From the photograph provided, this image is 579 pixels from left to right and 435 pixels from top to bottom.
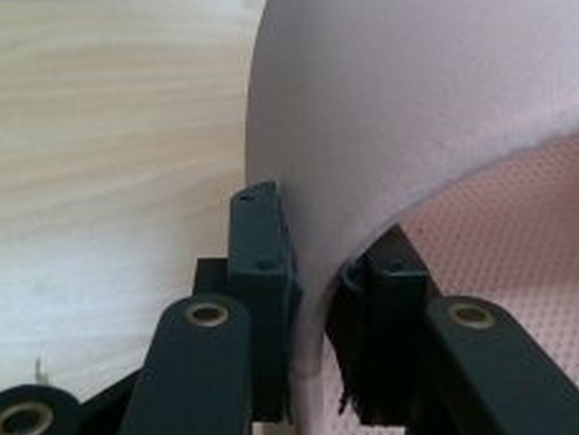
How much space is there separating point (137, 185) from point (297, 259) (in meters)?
0.20

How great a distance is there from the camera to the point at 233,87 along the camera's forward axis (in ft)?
1.02

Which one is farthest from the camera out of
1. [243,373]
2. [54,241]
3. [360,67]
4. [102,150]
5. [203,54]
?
[203,54]

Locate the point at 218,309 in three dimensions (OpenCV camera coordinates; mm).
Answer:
(-10, 13, 75)

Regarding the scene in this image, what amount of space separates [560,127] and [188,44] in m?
0.27

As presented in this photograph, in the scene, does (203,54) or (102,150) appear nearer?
(102,150)

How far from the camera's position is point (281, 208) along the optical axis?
9.9cm

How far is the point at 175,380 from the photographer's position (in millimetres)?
61

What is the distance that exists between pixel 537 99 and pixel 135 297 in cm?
22.0

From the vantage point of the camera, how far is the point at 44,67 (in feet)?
0.93

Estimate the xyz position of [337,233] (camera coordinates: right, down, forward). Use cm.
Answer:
(0.7, 0.2, 8.4)

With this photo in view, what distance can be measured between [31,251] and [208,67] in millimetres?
140

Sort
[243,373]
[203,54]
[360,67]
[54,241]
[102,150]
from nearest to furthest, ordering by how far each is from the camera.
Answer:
1. [243,373]
2. [360,67]
3. [54,241]
4. [102,150]
5. [203,54]

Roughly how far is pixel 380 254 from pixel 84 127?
23.3cm

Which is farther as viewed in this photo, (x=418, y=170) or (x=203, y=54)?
(x=203, y=54)

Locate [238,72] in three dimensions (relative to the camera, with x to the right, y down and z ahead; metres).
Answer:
(-0.030, -0.083, 0.315)

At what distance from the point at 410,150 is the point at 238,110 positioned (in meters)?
0.24

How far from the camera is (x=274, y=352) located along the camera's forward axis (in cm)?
8.2

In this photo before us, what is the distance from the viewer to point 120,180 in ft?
0.90

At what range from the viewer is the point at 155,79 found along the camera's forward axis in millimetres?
298

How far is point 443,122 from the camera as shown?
7.6 centimetres

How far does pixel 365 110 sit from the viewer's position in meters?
0.08

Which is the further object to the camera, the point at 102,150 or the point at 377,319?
the point at 102,150
